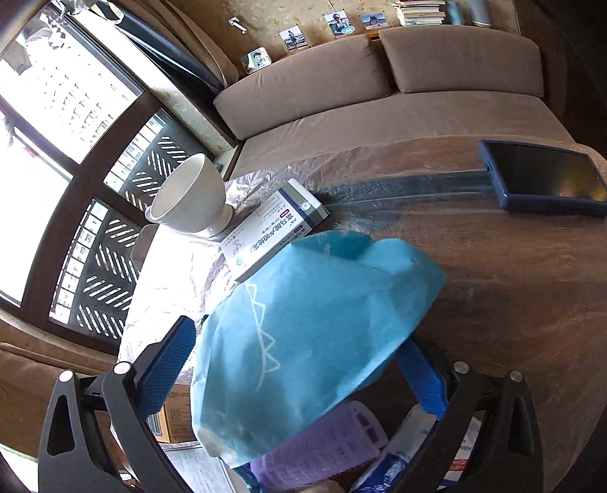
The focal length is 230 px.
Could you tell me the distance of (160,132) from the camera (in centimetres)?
115.3

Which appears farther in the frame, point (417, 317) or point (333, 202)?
point (333, 202)

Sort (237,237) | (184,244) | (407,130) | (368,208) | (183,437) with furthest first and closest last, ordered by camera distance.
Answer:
(407,130), (184,244), (237,237), (368,208), (183,437)

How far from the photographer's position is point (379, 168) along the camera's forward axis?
185 mm

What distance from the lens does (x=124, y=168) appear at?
38.81 inches

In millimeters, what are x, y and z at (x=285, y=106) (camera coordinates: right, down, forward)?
(-36, -796, 1067)

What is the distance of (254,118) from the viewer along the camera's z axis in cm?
116.9

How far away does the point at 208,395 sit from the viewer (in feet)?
0.249

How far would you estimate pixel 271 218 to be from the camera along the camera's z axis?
193 mm

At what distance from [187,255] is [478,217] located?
29.6 centimetres

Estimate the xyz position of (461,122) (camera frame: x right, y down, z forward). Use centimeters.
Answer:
(67.8, -53.0, 63.3)

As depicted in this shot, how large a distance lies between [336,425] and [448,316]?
0.094 m

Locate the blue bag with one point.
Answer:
[304,322]

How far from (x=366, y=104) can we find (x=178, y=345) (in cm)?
121.7

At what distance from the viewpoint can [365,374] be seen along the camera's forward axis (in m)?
0.066

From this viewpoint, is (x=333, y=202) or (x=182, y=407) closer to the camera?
(x=182, y=407)

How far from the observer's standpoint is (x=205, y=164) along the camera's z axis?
7.75 inches
